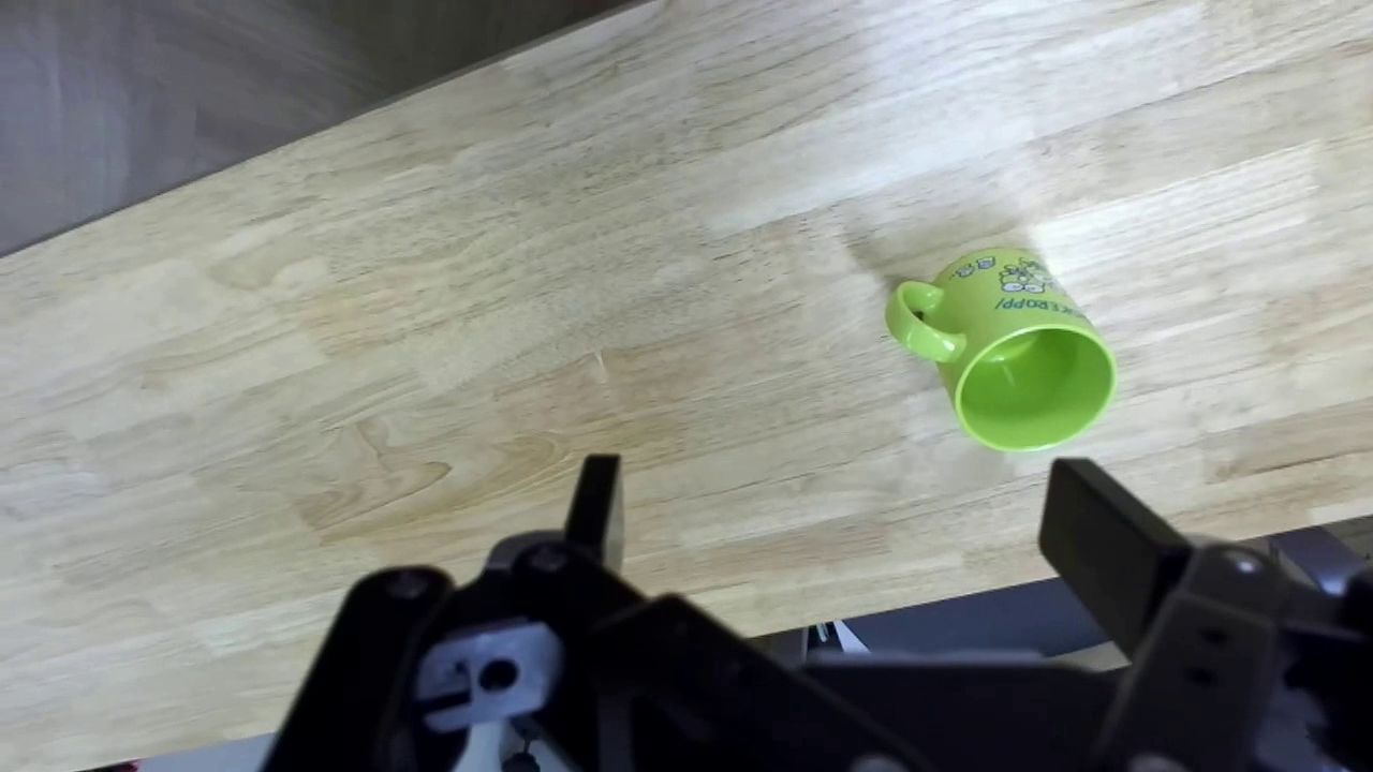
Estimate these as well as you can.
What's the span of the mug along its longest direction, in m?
0.123m.
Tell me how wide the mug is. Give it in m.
0.080m.
